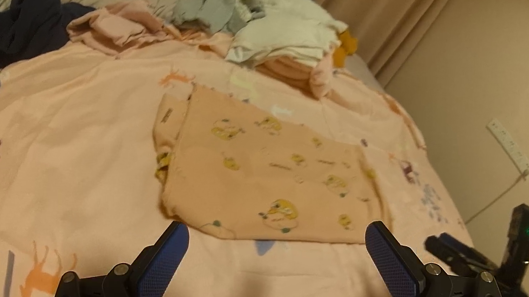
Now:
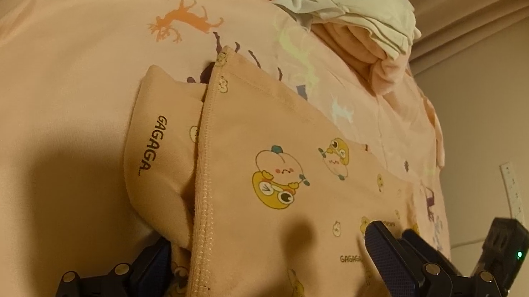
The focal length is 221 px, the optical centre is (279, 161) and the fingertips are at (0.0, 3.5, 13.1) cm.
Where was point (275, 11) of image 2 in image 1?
[225, 64]
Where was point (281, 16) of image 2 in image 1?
[229, 66]
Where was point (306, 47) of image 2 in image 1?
[250, 80]
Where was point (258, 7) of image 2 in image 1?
[214, 64]
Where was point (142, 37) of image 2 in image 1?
[156, 87]
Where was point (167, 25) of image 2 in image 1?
[167, 82]
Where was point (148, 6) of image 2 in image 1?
[154, 73]
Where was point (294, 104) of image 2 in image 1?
[235, 103]
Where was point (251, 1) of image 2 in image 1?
[209, 62]
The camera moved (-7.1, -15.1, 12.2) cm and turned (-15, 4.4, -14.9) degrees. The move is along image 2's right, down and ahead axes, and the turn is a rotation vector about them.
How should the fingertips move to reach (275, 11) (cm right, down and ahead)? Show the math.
Same point in image 1: (225, 64)
Lens distortion: too large to triangulate
Depth ≈ 24.6 cm
Right of the camera ≈ -0.5 cm
Down from the camera ≈ -20.1 cm
From the fingertips = (right, down, depth) - fingertips = (-0.5, -20.1, 24.6) - (0.0, 3.5, 13.1) = (-0.5, -23.6, 11.5) cm
Would closing now pinch that exact spot? no
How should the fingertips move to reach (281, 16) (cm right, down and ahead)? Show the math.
Same point in image 1: (229, 66)
Lens distortion: too large to triangulate
Depth ≈ 25.0 cm
Right of the camera ≈ 0.2 cm
Down from the camera ≈ -19.5 cm
From the fingertips = (right, down, depth) - fingertips = (0.2, -19.5, 25.0) - (0.0, 3.5, 13.1) = (0.2, -23.0, 11.9) cm
Would closing now pinch that exact spot? no
